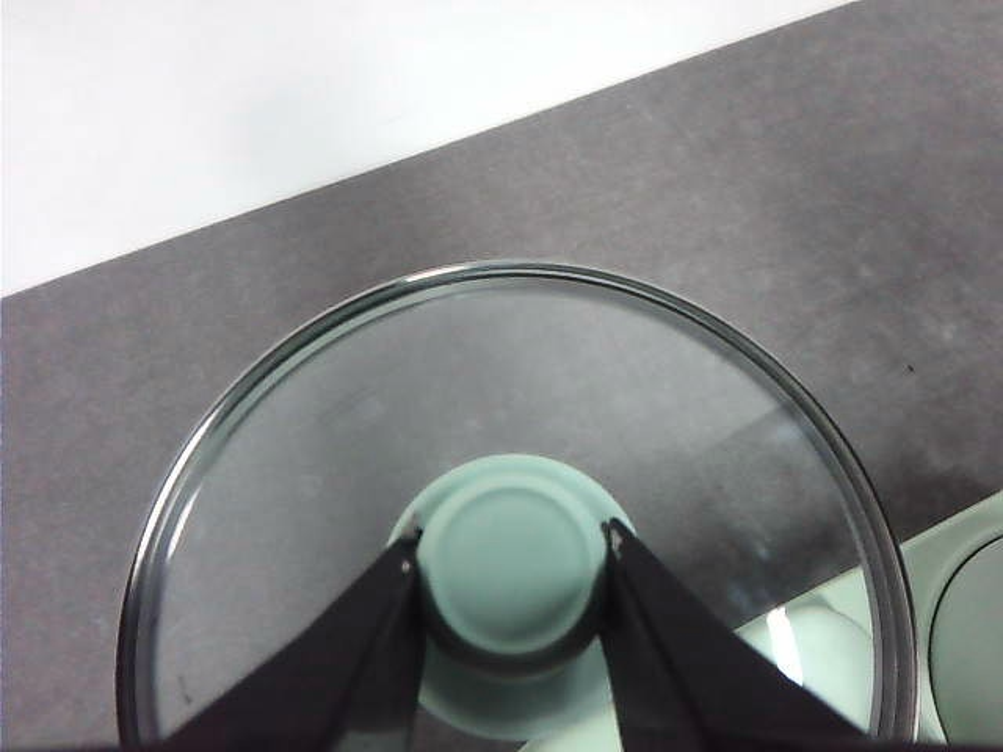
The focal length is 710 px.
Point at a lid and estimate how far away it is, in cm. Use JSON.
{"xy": [649, 403], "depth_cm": 42.3}
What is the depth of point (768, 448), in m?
0.415
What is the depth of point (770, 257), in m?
0.482
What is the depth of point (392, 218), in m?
0.496
